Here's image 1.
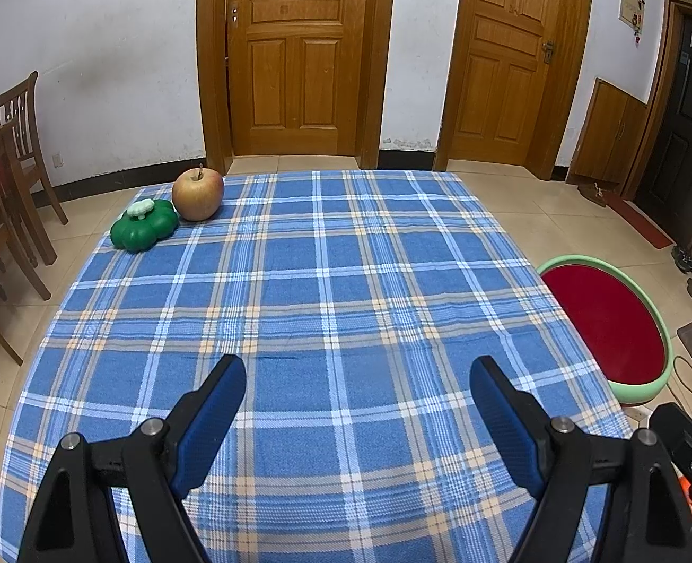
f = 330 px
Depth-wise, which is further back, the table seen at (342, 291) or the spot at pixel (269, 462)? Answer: The table seen at (342, 291).
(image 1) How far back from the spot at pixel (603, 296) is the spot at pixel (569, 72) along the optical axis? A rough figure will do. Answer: 41 inches.
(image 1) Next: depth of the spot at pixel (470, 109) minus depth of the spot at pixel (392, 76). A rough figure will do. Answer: 14 inches.
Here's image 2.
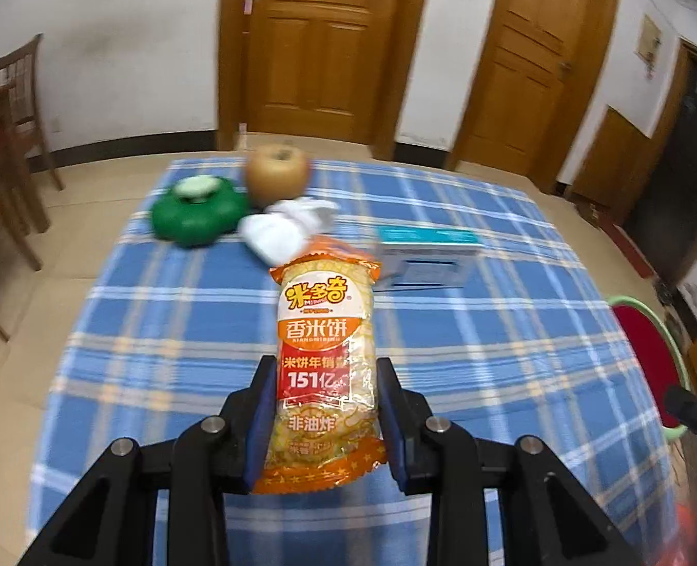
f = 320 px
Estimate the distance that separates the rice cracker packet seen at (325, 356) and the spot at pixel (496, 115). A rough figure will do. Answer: 88 inches.
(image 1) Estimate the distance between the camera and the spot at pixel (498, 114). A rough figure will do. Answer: 72 inches.
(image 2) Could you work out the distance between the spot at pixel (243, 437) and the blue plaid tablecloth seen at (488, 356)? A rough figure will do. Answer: 8 inches.
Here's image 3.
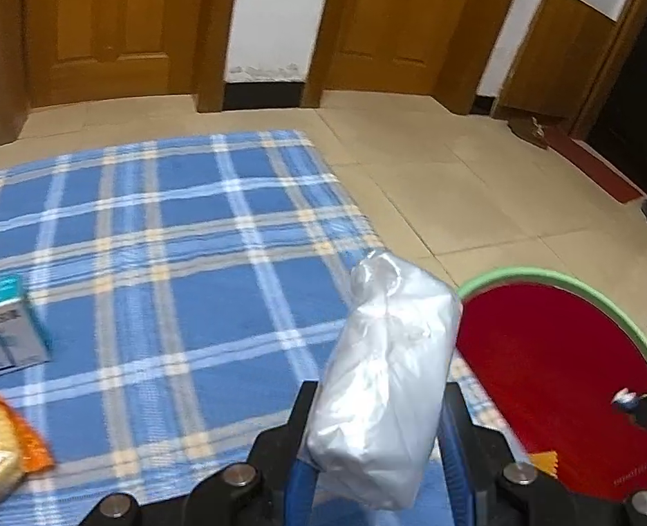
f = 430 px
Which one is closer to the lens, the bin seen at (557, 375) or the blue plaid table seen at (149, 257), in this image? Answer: The blue plaid table.
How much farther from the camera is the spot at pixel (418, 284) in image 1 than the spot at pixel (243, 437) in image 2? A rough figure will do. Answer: 9 inches.
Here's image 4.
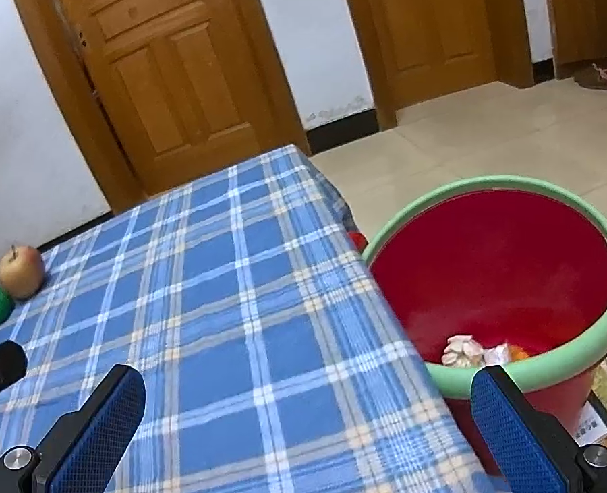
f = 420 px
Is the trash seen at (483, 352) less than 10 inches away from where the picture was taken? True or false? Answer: False.
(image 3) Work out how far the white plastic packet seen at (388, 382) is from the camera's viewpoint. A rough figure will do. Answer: 4 inches.
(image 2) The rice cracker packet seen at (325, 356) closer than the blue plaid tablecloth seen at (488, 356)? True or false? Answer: True.
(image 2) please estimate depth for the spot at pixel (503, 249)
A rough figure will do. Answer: 13 inches.
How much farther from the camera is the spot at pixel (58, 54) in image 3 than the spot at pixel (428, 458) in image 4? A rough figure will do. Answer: 47 inches.
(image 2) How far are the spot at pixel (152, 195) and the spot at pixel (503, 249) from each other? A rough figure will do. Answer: 16 inches.
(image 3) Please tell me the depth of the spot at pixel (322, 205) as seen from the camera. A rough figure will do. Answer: 13 inches.
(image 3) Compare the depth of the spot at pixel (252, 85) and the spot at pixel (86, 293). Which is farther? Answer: The spot at pixel (252, 85).
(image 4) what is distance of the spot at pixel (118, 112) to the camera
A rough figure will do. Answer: 74 inches.
